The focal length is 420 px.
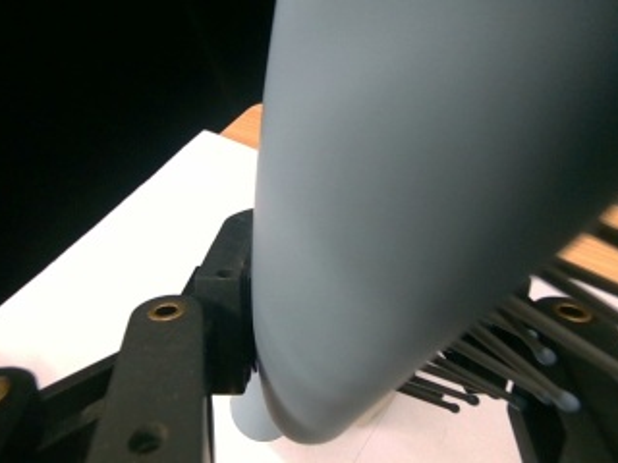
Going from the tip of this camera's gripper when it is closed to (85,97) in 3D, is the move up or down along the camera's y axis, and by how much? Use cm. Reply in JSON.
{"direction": "up", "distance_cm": 30.2}

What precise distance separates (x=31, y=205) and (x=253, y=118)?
0.604 metres

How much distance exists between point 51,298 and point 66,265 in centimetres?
4.2

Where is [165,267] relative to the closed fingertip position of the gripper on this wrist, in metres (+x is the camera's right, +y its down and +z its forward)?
(-0.157, 0.028, 0.318)

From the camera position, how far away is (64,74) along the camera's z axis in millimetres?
872

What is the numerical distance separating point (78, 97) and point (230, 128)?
518 millimetres

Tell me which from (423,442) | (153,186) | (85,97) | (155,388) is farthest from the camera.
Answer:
(85,97)

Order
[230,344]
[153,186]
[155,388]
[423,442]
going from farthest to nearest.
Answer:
[153,186]
[423,442]
[230,344]
[155,388]

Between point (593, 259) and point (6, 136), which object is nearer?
point (593, 259)

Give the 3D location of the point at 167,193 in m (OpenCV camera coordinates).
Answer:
(-0.171, -0.045, 0.504)

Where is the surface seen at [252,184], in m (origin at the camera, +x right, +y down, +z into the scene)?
(-0.065, -0.054, 0.478)

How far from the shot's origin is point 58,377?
379 millimetres

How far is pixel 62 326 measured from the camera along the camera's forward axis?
414mm

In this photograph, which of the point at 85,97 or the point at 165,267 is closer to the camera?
the point at 165,267

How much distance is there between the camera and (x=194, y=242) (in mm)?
443

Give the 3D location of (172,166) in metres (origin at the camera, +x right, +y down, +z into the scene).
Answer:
(-0.174, -0.082, 0.535)

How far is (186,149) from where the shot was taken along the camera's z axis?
0.552 m

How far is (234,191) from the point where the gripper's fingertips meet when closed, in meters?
0.380

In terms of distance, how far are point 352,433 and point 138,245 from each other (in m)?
0.304

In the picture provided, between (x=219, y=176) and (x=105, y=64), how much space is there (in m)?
0.627

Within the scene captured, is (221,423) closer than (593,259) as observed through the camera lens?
Yes

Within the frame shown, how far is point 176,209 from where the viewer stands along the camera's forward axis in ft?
1.584

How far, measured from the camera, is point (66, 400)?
0.064 m

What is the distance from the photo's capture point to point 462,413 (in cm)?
28.1

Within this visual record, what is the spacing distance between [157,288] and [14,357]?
0.153 m

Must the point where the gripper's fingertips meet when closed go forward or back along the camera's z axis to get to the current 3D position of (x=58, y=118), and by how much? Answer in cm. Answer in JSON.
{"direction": "forward", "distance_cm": 76.9}

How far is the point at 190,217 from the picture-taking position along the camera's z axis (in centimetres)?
46.8
